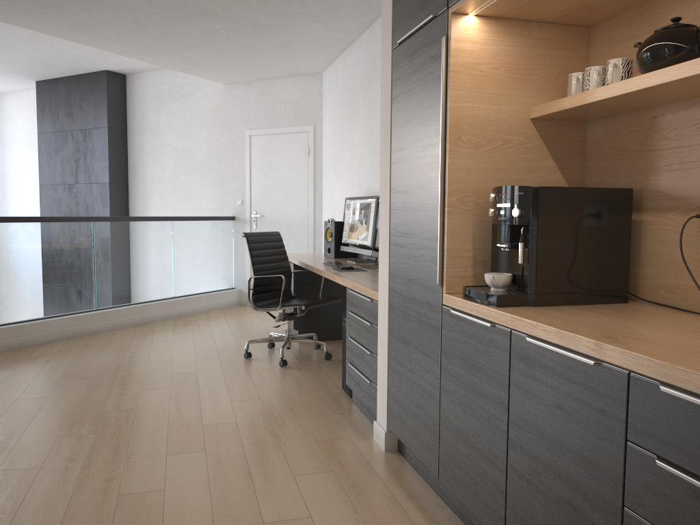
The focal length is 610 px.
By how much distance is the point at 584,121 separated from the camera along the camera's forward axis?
7.75ft

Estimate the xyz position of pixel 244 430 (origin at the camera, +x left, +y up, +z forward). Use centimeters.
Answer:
(56, -89, 321)

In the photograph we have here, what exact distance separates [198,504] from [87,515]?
1.33 feet

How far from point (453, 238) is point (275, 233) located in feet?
9.70

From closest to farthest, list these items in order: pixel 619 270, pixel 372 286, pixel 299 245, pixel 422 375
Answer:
1. pixel 619 270
2. pixel 422 375
3. pixel 372 286
4. pixel 299 245

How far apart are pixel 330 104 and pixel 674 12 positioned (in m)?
4.70

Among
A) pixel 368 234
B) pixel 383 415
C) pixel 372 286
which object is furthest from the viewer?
pixel 368 234

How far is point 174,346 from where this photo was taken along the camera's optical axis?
5174mm

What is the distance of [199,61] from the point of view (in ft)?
20.6

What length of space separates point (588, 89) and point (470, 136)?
43cm

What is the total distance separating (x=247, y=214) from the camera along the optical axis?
7.36 metres

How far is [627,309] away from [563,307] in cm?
20

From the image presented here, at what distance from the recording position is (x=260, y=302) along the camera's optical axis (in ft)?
15.5

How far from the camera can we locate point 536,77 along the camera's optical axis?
2.31m

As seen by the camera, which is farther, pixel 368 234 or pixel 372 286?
pixel 368 234

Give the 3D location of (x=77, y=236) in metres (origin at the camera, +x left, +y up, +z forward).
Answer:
(2.51, 0.24, 5.59)

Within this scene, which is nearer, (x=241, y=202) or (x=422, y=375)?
(x=422, y=375)

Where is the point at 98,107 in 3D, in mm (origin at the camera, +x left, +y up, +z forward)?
(3347, 2063, 8078)

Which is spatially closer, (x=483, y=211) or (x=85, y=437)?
(x=483, y=211)

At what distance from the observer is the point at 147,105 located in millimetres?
8069

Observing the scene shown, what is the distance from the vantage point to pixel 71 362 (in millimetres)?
4609

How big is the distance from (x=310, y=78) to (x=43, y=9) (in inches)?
113

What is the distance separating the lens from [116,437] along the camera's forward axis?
3.10 m
